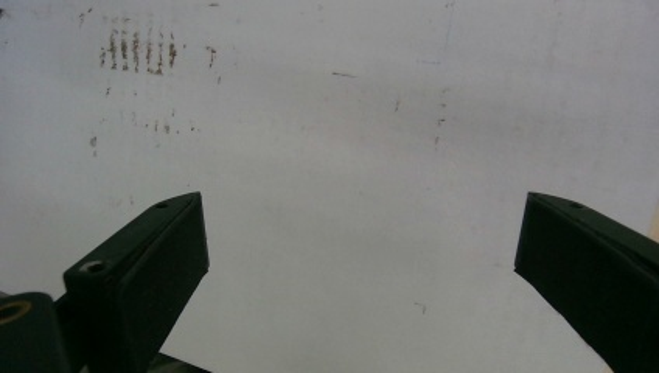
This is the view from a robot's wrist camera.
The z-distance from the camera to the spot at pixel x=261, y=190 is 24 centimeters.
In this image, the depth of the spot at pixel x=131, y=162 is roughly 27 centimeters.
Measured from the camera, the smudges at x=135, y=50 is 26 centimeters away.
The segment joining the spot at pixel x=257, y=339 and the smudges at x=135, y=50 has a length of 24 centimeters.
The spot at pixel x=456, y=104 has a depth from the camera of 20 centimeters.
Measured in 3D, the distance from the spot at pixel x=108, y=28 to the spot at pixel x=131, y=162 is 11 centimeters.
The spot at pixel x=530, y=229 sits 9 centimeters from the camera.
